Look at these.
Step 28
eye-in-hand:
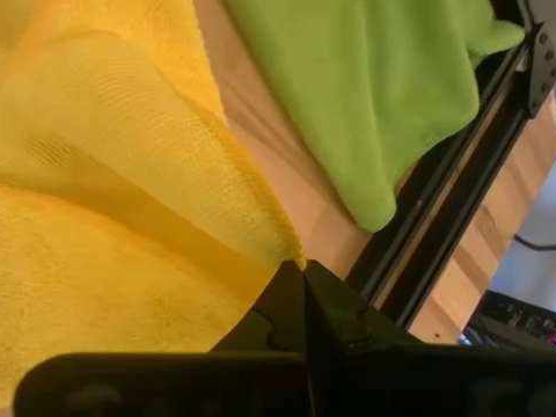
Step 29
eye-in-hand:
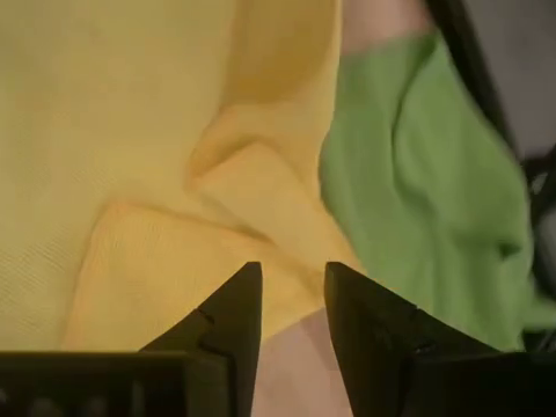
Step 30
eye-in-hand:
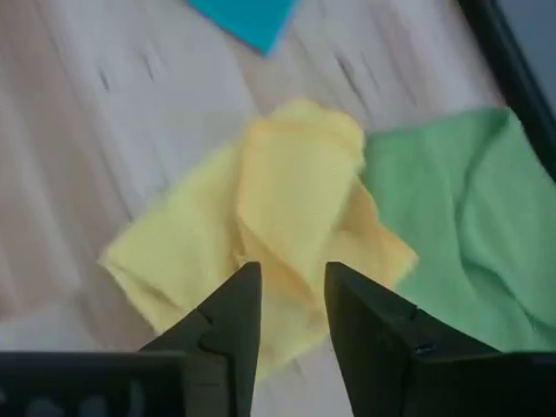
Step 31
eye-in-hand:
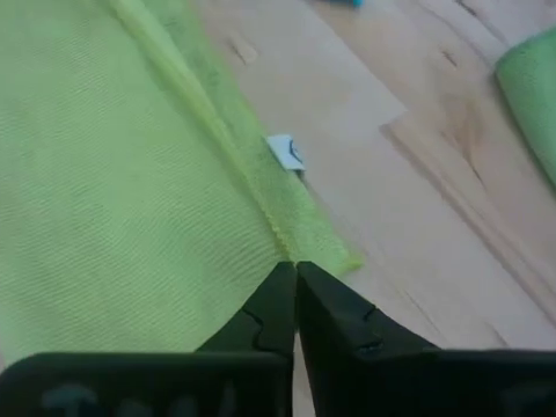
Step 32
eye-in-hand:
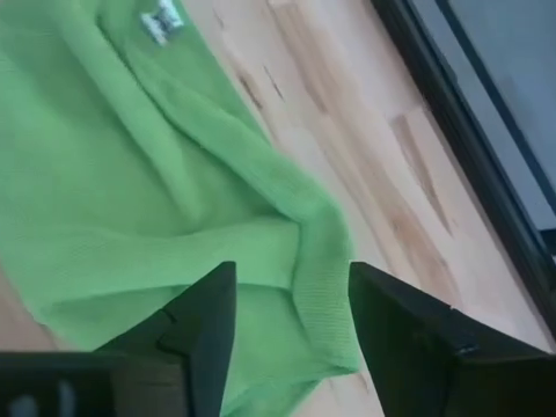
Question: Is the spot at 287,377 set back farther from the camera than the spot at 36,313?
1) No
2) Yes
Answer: 2) Yes

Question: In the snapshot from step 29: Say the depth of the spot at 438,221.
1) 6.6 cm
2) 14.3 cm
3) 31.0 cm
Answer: 3) 31.0 cm

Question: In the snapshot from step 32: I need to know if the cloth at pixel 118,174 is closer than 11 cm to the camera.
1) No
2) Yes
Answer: 1) No

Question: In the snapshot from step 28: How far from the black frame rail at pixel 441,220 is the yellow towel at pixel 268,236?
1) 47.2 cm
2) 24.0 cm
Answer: 2) 24.0 cm

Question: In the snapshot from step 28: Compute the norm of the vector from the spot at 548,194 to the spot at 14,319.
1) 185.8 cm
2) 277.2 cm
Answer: 2) 277.2 cm

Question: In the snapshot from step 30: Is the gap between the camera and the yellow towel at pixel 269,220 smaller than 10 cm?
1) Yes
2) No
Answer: 2) No

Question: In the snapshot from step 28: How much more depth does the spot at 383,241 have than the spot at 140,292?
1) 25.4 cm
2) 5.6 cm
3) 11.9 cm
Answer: 3) 11.9 cm

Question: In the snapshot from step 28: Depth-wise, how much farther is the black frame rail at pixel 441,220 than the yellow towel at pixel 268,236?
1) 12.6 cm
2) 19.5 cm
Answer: 2) 19.5 cm

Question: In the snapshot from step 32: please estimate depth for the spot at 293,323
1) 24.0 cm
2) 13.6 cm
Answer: 1) 24.0 cm

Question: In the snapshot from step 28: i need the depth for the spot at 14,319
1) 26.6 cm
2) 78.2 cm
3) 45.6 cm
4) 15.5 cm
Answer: 4) 15.5 cm

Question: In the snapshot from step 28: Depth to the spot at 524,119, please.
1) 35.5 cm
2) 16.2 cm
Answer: 1) 35.5 cm

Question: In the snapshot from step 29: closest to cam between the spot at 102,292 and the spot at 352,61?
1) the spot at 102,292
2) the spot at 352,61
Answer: 1) the spot at 102,292

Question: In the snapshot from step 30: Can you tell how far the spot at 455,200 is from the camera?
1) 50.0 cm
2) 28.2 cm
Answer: 2) 28.2 cm

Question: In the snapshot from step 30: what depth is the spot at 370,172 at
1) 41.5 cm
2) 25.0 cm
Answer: 2) 25.0 cm

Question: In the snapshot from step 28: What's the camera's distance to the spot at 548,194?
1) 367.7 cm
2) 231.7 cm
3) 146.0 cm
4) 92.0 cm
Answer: 2) 231.7 cm

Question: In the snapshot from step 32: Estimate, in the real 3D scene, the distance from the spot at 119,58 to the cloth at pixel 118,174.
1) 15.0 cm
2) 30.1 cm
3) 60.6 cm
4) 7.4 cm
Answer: 4) 7.4 cm

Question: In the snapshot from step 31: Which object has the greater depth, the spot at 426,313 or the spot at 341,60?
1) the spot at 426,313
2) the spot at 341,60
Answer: 2) the spot at 341,60

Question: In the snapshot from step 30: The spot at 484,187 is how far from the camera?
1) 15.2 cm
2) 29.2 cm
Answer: 2) 29.2 cm

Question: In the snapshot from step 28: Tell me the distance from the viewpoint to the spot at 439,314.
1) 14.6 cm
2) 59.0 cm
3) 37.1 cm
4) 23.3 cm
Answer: 3) 37.1 cm

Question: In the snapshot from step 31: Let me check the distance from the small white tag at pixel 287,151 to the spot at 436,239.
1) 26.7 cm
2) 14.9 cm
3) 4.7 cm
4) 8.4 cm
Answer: 4) 8.4 cm

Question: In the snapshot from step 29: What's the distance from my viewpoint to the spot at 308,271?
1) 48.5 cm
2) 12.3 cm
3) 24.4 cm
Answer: 3) 24.4 cm

